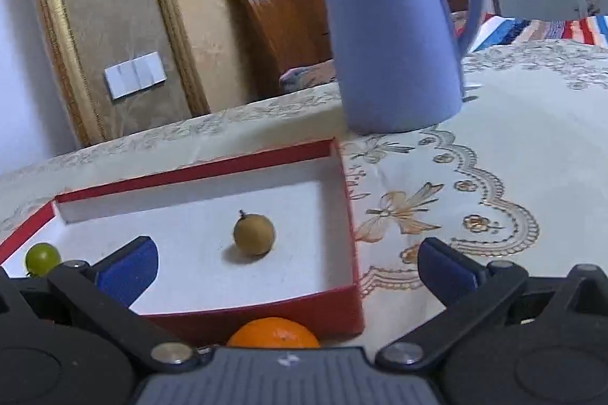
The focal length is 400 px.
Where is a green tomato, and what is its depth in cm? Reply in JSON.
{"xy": [43, 259], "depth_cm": 27.9}
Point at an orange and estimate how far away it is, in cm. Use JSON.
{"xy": [274, 334], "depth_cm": 15.2}
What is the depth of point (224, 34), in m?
1.308
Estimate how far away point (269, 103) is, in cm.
69.8
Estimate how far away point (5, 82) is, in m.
0.900
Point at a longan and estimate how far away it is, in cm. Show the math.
Pixel: (254, 235)
Edge pixels: (248, 257), (258, 214)
Span in the image = sqrt((258 - 248)**2 + (257 - 214)**2) = 44 px
Actual span ~ 3.1 cm
Depth = focal length * actual span / span in the image = 400 * 3.1 / 44 = 28.2 cm
